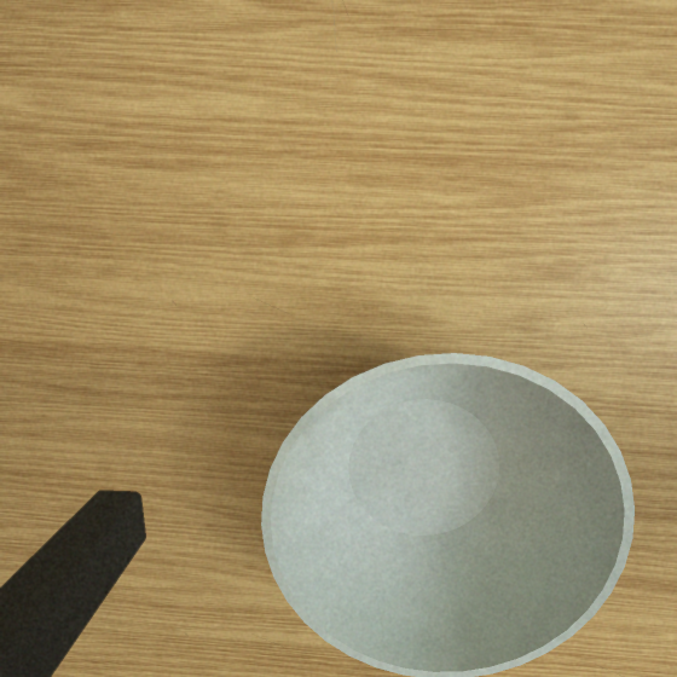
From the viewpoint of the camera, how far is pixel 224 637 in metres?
0.183

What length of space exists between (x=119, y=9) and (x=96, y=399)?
146mm

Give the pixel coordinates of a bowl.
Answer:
(447, 515)

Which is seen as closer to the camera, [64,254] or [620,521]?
[620,521]

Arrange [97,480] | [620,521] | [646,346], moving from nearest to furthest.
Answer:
[620,521], [646,346], [97,480]

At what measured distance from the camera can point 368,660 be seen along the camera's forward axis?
0.131 m

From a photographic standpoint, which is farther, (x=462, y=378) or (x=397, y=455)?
(x=397, y=455)

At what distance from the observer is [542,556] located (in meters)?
0.140

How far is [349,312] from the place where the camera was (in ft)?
0.488

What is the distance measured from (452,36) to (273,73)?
6.2 centimetres

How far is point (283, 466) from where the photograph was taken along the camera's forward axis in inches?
4.73

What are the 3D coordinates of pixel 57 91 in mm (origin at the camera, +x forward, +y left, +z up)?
(138, 103, 90)

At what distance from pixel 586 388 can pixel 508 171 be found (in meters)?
0.089

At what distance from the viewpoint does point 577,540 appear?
13.2 cm

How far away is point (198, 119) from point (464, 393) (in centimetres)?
14.1

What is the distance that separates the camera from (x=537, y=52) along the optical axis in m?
0.128

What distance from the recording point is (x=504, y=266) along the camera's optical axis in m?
0.142

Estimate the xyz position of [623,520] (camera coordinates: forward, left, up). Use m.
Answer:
(0.116, -0.087, -0.056)
